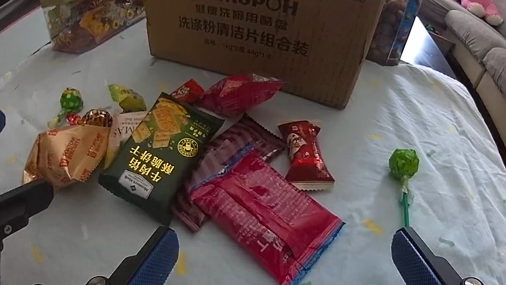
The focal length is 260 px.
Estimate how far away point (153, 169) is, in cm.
14.2
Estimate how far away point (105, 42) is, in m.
0.29
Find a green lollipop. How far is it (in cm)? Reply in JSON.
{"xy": [404, 161], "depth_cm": 18.4}
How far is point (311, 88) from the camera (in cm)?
23.7
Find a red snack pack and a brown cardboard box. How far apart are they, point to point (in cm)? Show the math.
Red snack pack: pixel (275, 221), depth ~ 14.2 cm
Brown cardboard box: pixel (289, 7), depth ~ 18.5 cm
Difference across the image ~ 15.3 cm
Depth difference = 18.5 - 14.2 = 4.3 cm
Distance = sqrt(difference across the image**2 + depth difference**2) = sqrt(15.3**2 + 4.3**2) = 15.9 cm
